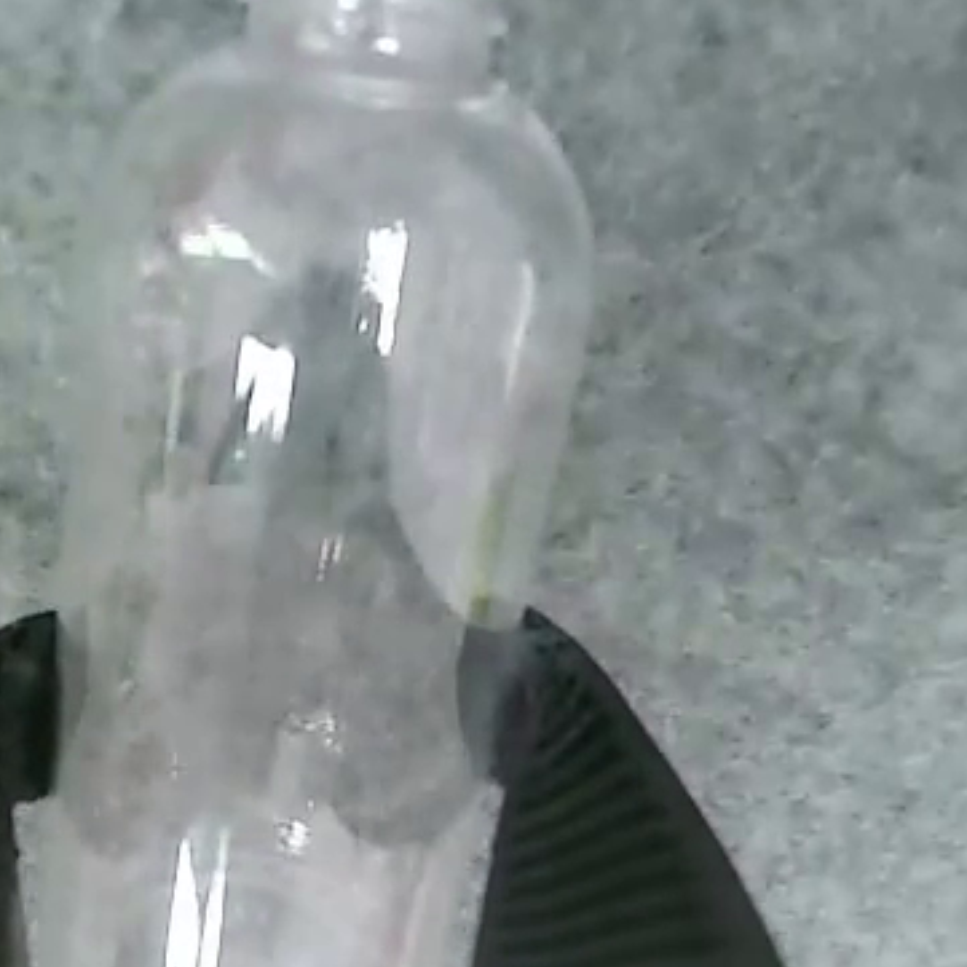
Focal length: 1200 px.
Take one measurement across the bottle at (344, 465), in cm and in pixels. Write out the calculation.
Actual span ≈ 5.0 cm
Edge pixels: (73, 446), (551, 480)
Span in pixels = √((551 - 73)² + (480 - 446)²) = 479 px
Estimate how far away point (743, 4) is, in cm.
10.9
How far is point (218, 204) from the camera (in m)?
0.108
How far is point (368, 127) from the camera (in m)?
0.106
